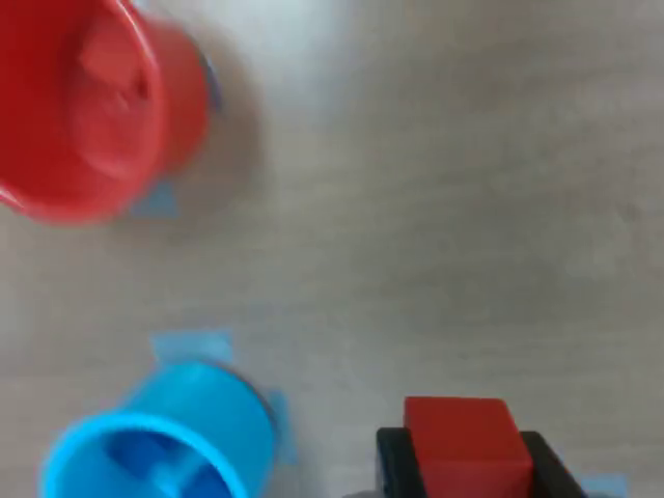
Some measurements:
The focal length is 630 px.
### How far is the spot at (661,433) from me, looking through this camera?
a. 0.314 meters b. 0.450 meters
a

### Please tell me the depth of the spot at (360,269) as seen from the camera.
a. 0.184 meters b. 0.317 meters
b

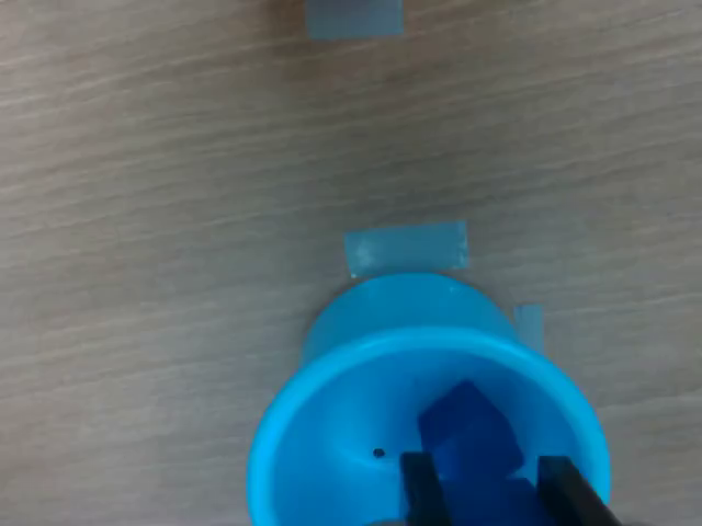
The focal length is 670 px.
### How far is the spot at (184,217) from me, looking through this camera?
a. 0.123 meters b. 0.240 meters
b

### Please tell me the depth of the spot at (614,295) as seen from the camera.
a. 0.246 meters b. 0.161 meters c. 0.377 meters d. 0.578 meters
a

